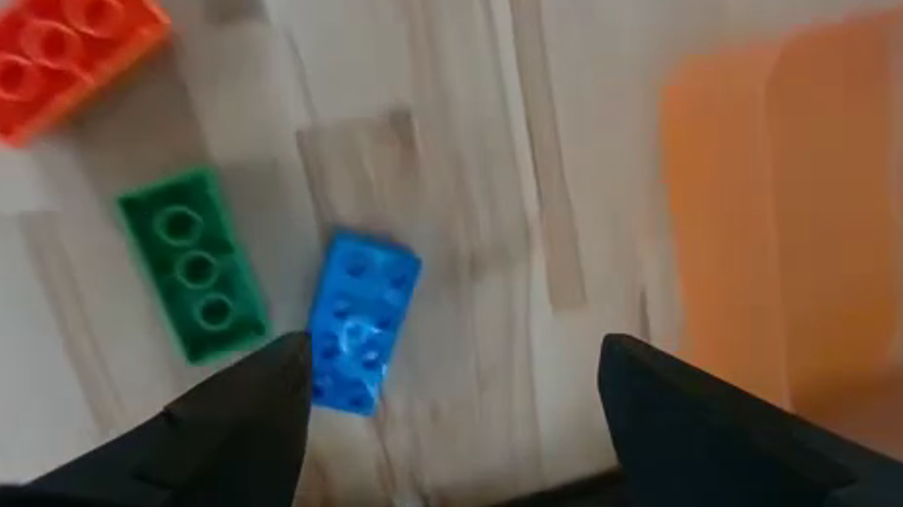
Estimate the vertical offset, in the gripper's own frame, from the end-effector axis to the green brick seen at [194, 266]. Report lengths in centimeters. 2.2 centimeters down
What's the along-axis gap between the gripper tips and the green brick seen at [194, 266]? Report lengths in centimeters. 10.6 centimeters
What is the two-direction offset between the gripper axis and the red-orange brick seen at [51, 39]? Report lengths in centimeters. 11.9 centimeters left, 5.2 centimeters up
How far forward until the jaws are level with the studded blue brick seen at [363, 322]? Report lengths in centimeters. 11.5 centimeters
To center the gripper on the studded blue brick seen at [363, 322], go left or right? left
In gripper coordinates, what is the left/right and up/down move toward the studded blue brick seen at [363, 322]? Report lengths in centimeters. 2.8 centimeters left, 4.8 centimeters down
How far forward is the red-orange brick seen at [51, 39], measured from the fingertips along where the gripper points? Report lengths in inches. 4.1 inches
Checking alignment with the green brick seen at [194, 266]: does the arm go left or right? left
